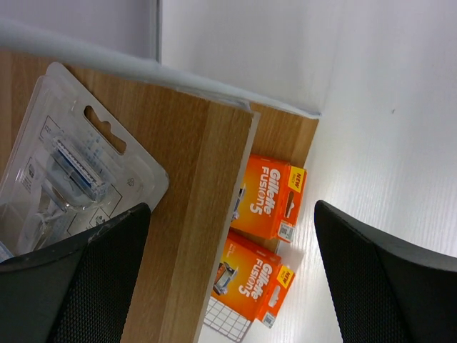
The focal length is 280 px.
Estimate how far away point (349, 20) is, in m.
0.319
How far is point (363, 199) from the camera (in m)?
0.344
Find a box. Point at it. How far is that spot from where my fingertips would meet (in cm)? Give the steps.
Where the fingertips would meet: at (229, 207), depth ≈ 14.9 cm
Box: at (268, 201), depth ≈ 35.5 cm
Ahead = object depth − fingertip depth = 35.5 − 14.9 = 20.6 cm
Right of the fingertips ≈ 4.7 cm
Down from the fingertips ≈ 1.8 cm
Distance = √(ahead² + right² + down²) = √(20.6² + 4.7² + 1.8²) = 21.2 cm
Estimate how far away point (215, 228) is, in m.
0.138
